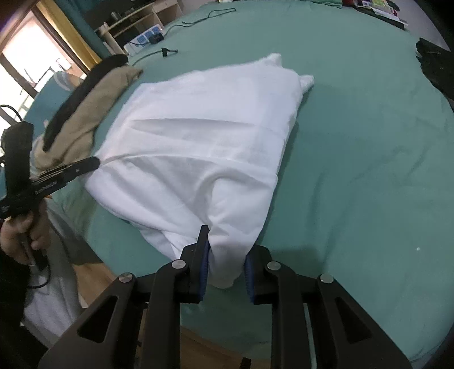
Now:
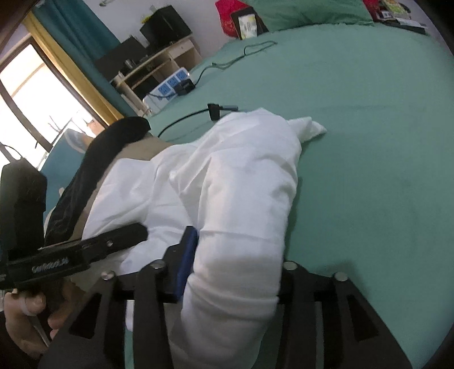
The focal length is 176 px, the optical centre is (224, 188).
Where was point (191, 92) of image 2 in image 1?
[159, 42]
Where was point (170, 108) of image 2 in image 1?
[143, 52]
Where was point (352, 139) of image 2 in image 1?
[220, 57]
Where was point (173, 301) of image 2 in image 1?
on the gripper
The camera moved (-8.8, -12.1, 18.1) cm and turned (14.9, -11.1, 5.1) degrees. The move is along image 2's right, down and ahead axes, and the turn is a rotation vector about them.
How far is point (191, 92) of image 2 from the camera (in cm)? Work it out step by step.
In image 1: (159, 42)
Lens distortion: too large to triangulate
Estimated depth ≈ 45.3 cm
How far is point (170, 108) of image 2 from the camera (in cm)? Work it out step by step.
In image 1: (143, 52)
Lens distortion: too large to triangulate
Estimated depth ≈ 45.2 cm
